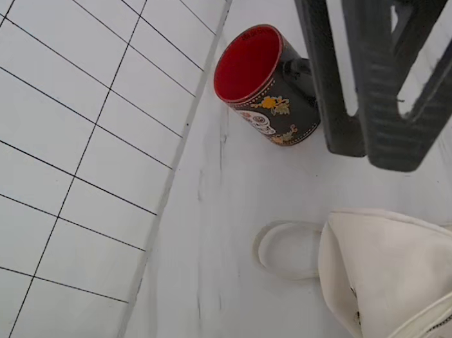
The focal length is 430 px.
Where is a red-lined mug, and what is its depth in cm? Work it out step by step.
Location: (259, 51)
Opposite edges: (228, 44), (314, 129)
Span in pixels = √((314 - 228)² + (129 - 44)²) = 121 px
True span ≈ 14.6 cm
Depth = focal length · true span / span in pixels = 430 · 14.6 / 121 = 51.9 cm
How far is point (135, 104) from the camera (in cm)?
66.8
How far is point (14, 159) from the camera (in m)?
0.53
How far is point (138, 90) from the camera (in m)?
0.67
